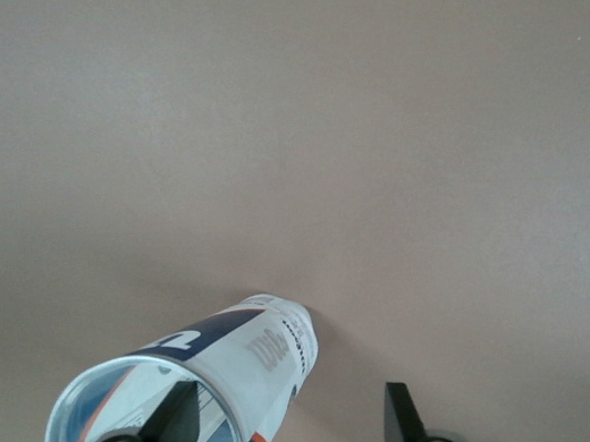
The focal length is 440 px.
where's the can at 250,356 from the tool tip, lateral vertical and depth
21 mm to the left, 10 mm up and 39 mm forward from the fingertips.
